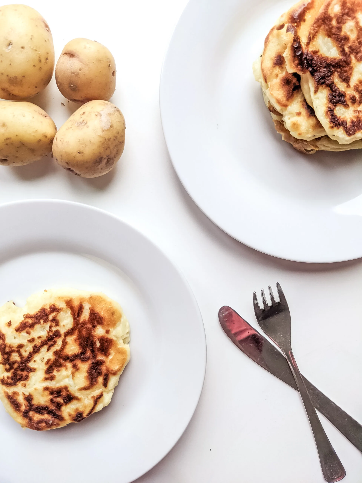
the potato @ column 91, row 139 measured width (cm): 6
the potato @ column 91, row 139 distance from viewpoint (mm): 383
